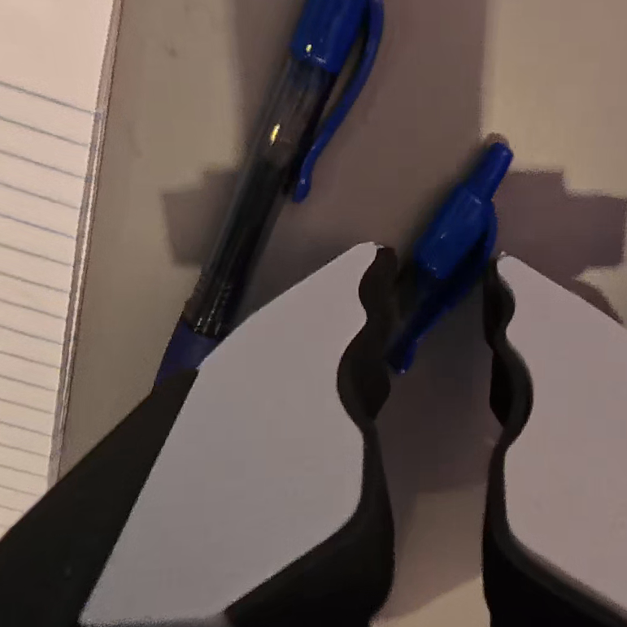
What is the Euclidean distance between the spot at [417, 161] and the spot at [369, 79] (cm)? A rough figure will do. Approx. 2 centimeters.
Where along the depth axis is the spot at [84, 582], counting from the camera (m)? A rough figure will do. Approx. 0.07 meters.
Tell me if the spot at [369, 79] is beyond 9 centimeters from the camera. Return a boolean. True
